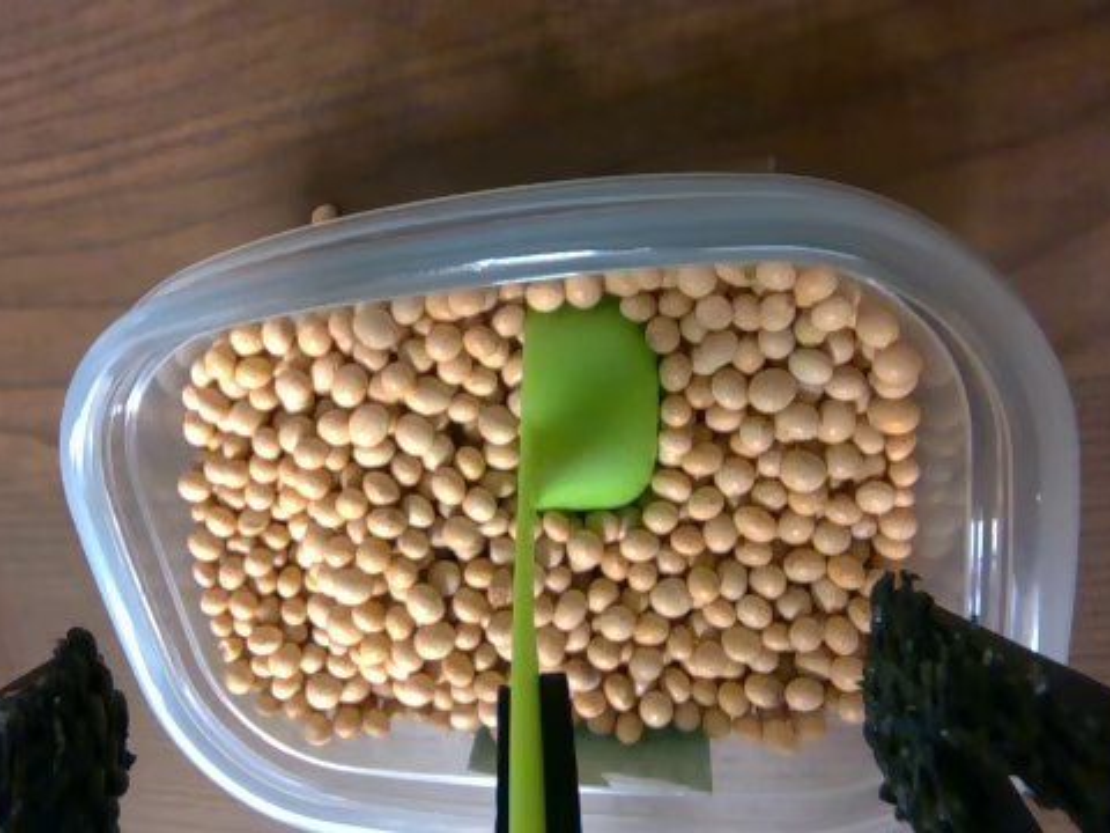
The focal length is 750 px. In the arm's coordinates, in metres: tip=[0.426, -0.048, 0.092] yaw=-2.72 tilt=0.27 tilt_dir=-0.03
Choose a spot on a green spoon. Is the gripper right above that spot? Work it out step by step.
Green spoon: pixel (588, 452)
Spot straight below the gripper: (531, 517)
Error right in the picture ≈ 0.011 m
Error up in the picture ≈ 0.016 m
Picture right, in the arm's axes = (cos(yaw), sin(yaw)) = (cos(-2.72), sin(-2.72)) = (-0.912, -0.409)
Picture up, in the arm's axes = (-sin(yaw), cos(yaw)) = (0.409, -0.912)
Move = error right * picture right + error up * picture up = 0.011 * (-0.912, -0.409) + 0.016 * (0.409, -0.912) = (-0.003, -0.019) m
Target = tip + move = (0.426, -0.048) + (-0.003, -0.019) = (0.423, -0.067) m
Length of the move = sqrt((-0.003)^2 + (-0.019)^2) = 0.019 m
Lined up (within 0.02 m)? 0.019 < 0.02, so yes
